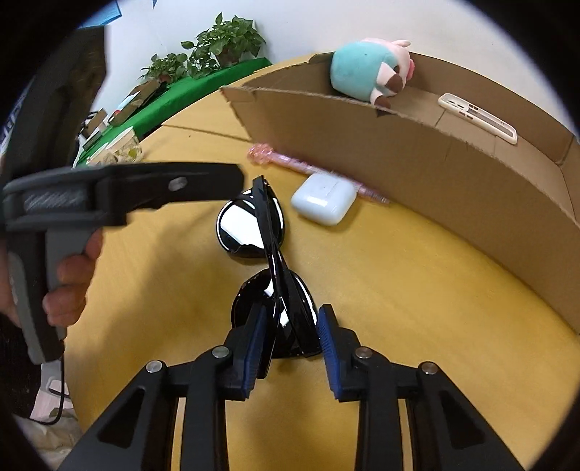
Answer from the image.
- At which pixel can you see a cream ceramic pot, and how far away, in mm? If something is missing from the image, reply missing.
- missing
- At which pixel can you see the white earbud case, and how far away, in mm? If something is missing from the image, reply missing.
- column 323, row 198, 157 mm
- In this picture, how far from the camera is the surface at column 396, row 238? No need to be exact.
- ~150 mm
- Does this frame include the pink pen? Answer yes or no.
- Yes
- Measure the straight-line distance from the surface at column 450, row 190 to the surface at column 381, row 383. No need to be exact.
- ~119 mm
